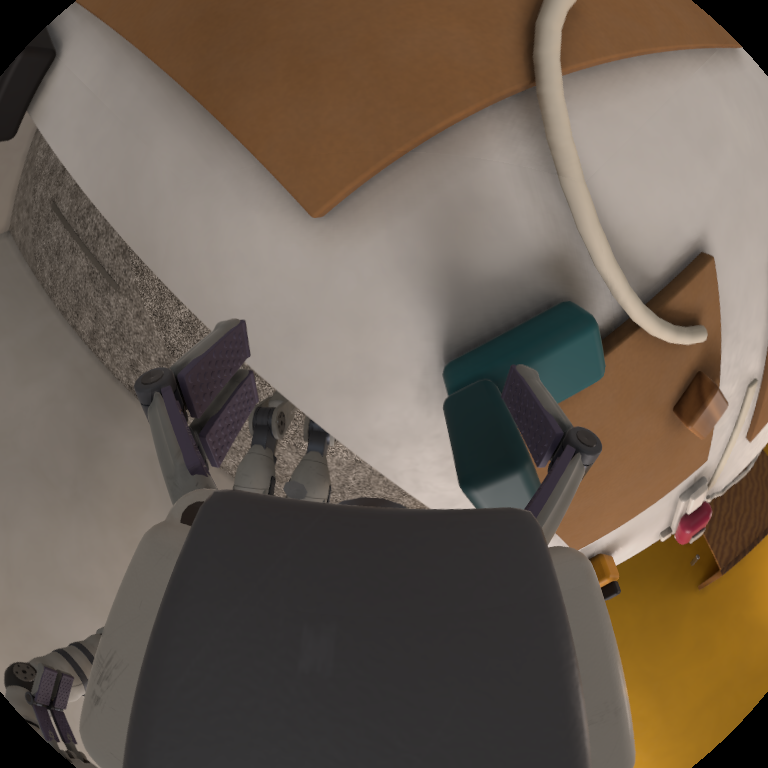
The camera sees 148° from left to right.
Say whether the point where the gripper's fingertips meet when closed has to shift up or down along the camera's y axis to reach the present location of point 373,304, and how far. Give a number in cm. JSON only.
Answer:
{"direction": "up", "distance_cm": 6.8}

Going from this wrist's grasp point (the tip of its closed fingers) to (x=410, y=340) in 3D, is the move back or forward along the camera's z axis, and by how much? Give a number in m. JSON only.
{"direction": "forward", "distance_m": 0.155}

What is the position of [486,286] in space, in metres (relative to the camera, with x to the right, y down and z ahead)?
(0.095, -0.091, 0.255)

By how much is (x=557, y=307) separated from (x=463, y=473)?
18.7 cm

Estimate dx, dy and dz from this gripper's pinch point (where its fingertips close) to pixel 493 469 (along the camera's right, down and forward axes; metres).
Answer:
(0.067, 0.057, 0.031)

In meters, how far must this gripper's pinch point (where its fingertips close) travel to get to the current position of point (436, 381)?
0.189

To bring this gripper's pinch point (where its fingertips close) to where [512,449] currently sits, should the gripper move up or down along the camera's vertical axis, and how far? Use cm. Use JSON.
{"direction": "down", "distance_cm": 4.5}

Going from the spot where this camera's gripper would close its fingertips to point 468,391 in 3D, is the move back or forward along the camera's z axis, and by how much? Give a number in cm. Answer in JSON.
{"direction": "forward", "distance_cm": 9.6}

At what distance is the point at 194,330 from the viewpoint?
1.072 meters

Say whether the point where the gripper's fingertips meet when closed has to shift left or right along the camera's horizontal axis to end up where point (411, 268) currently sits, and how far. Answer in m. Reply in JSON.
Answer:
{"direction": "right", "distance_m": 0.026}

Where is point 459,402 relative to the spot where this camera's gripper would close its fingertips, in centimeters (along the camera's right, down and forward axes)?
(6.1, 2.0, 9.2)

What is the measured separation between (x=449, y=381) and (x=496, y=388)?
0.175 feet

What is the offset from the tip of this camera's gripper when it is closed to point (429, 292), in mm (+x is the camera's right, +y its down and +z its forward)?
(44, -78, 128)

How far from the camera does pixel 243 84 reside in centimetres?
12.9

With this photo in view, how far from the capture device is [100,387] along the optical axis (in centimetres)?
110.2

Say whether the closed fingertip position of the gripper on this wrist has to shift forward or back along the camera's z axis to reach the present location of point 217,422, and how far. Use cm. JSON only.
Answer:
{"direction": "back", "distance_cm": 3.1}

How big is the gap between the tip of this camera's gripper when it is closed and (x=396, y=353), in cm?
16.6

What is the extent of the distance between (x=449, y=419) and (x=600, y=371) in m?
0.163

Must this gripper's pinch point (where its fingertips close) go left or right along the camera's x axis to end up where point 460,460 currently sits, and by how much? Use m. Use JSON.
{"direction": "right", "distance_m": 0.052}

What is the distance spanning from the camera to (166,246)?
0.749ft
